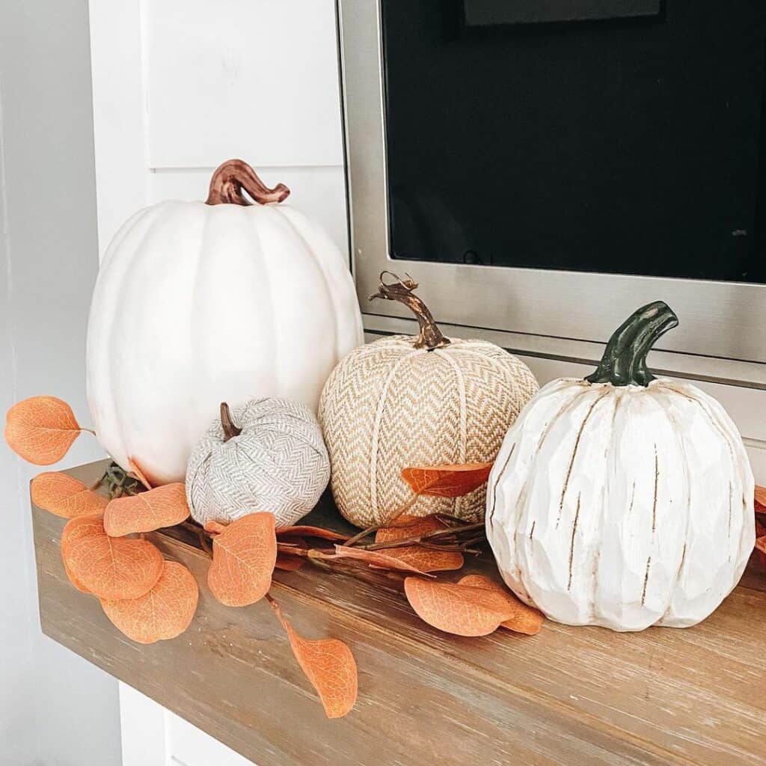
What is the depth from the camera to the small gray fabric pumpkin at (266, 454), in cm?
50.7
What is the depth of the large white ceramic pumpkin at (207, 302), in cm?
59.3
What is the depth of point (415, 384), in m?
0.527
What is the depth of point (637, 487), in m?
0.412
